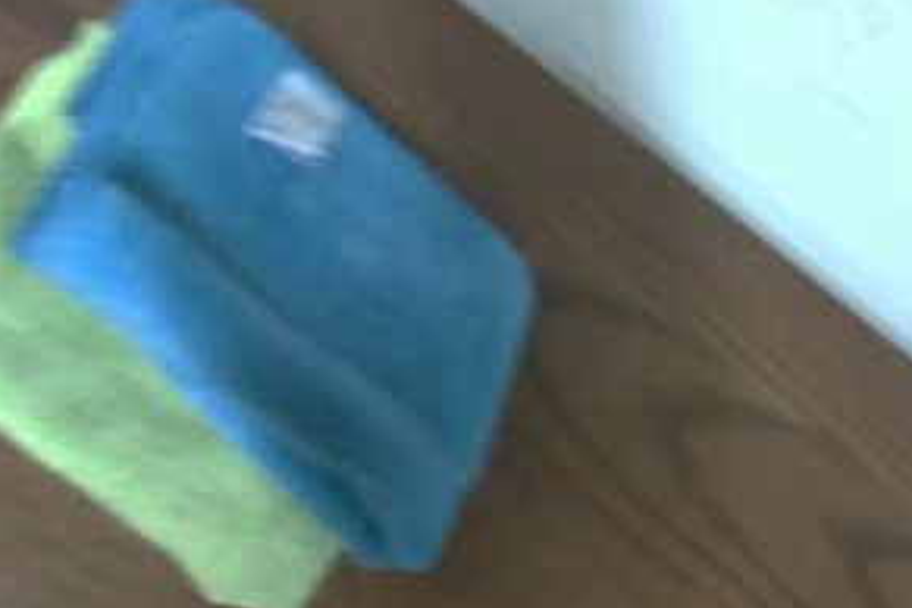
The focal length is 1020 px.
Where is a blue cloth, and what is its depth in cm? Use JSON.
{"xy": [246, 224], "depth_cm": 29.0}
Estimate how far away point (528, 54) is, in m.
0.422
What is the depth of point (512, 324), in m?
0.346
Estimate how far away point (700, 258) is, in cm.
44.6
